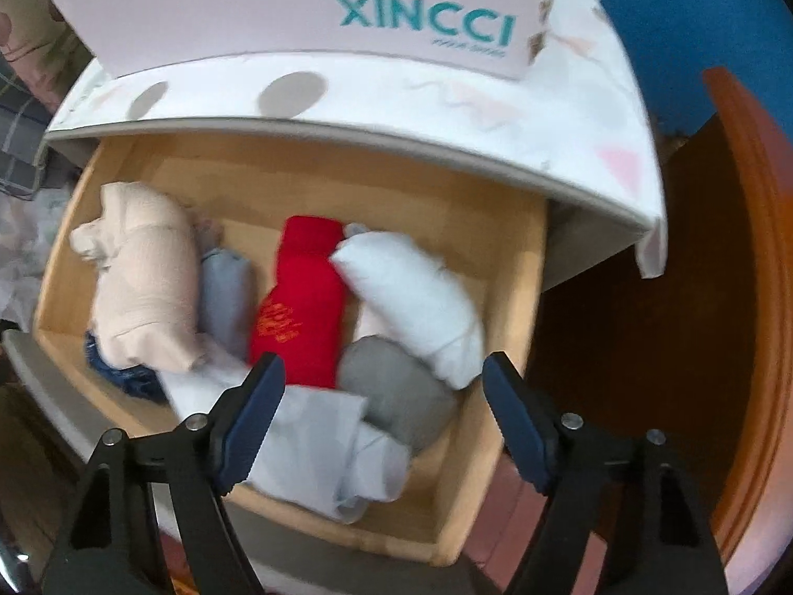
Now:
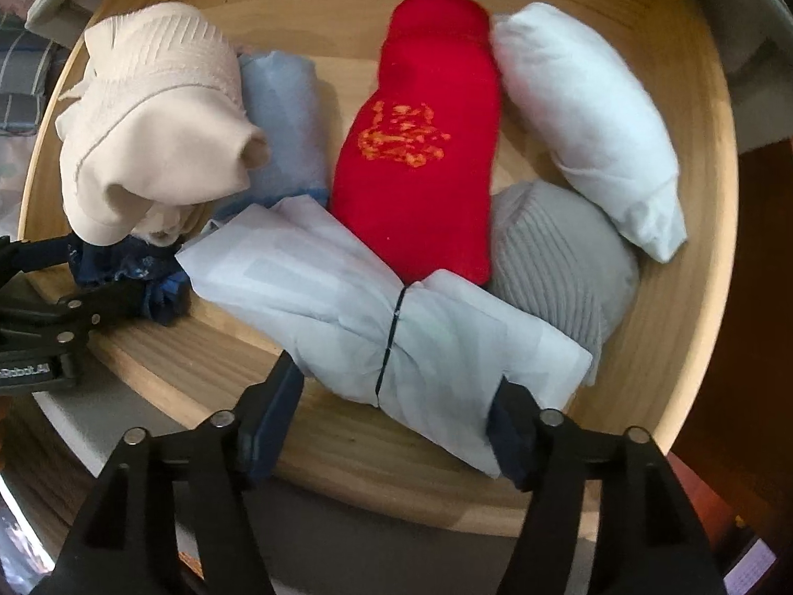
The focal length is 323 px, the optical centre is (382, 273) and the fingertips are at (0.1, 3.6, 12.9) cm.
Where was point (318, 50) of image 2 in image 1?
[256, 221]
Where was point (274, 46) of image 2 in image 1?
[227, 215]
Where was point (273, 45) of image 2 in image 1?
[227, 214]
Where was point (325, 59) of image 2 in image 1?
[260, 229]
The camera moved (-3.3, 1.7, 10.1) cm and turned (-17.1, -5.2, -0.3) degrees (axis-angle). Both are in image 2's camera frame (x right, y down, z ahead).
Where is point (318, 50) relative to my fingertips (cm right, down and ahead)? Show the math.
Match in image 1: (256, 221)
Lens distortion: too large to triangulate
Depth by eye ≈ 19.4 cm
Right of the camera ≈ -4.8 cm
Down from the camera ≈ -16.5 cm
From the fingertips = (right, down, depth) − fingertips = (-4.8, -16.5, 19.4) − (0.1, 3.6, 12.9) = (-4.9, -20.1, 6.5) cm
If I closed now, would that point be between the fingertips? no
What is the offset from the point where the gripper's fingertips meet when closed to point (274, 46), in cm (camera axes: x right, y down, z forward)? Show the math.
Match in image 1: (227, 215)
Lens distortion: too large to triangulate
Depth by eye ≈ 19.8 cm
Right of the camera ≈ -8.6 cm
Down from the camera ≈ -17.9 cm
From the fingertips = (right, down, depth) − fingertips = (-8.6, -17.9, 19.8) − (0.1, 3.6, 12.9) = (-8.7, -21.5, 6.9) cm
If I closed now, would that point be between the fingertips? no
